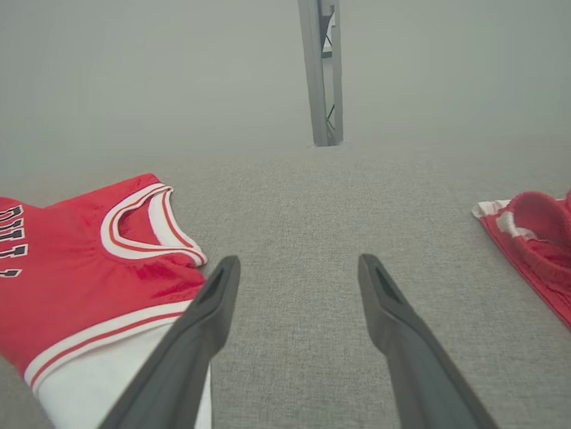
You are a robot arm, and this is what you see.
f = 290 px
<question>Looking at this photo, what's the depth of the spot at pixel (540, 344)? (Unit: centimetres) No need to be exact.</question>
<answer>About 15 cm from the camera.</answer>
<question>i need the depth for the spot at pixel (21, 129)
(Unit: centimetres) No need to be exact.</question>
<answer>Roughly 78 cm.</answer>
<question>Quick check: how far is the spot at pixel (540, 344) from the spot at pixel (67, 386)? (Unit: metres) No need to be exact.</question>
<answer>Somewhere around 0.26 m.</answer>
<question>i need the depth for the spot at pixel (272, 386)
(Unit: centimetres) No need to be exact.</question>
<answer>Looks like 16 cm.</answer>
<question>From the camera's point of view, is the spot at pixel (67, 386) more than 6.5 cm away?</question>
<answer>yes</answer>
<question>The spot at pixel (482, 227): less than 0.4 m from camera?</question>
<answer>yes</answer>
